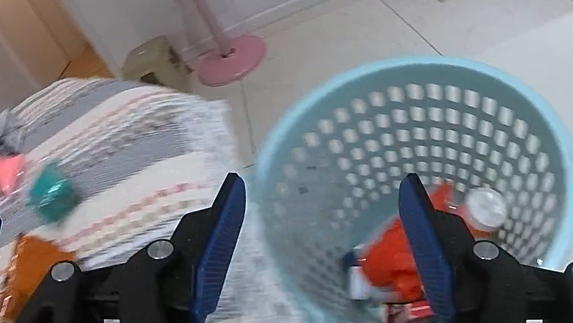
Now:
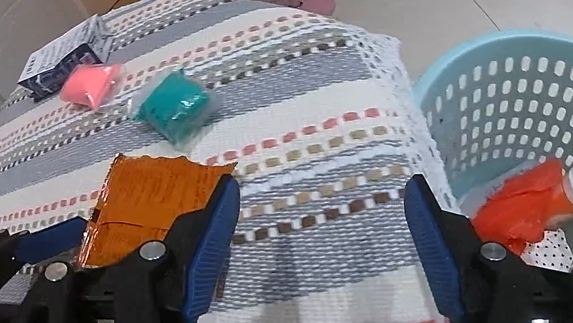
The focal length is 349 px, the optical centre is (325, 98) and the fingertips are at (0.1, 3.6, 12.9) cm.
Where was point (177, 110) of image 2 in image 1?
[47, 197]
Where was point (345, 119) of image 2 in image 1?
[160, 195]
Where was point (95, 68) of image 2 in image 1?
[6, 160]
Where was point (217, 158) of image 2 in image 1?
[77, 235]
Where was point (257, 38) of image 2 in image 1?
[113, 123]
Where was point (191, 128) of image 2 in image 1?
[61, 210]
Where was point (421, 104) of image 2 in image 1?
[272, 160]
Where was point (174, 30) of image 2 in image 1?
[64, 118]
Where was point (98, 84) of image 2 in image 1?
[9, 174]
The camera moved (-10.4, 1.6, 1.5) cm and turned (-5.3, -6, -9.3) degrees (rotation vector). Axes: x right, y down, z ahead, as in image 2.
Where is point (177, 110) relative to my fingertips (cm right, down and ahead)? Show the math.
In image 1: (47, 197)
Lens distortion: too large to triangulate
Depth ≈ 20.3 cm
Right of the camera ≈ -9.2 cm
Down from the camera ≈ 0.7 cm
From the fingertips = (right, down, depth) - fingertips = (-9.2, 0.7, 20.3) - (0.1, 3.6, 12.9) = (-9.3, -2.9, 7.4) cm
Between the fingers? no
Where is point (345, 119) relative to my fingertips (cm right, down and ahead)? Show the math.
In image 1: (160, 195)
Lens distortion: too large to triangulate
Depth ≈ 20.3 cm
Right of the camera = (x - centre x) · depth / focal length = (345 - 325) · 20.3 / 349 = 1.2 cm
Down from the camera = (y - centre y) · depth / focal length = (119 - 98) · 20.3 / 349 = 1.2 cm
From the fingertips = (right, down, depth) - fingertips = (1.2, 1.2, 20.3) - (0.1, 3.6, 12.9) = (1.1, -2.4, 7.4) cm
Between the fingers? no
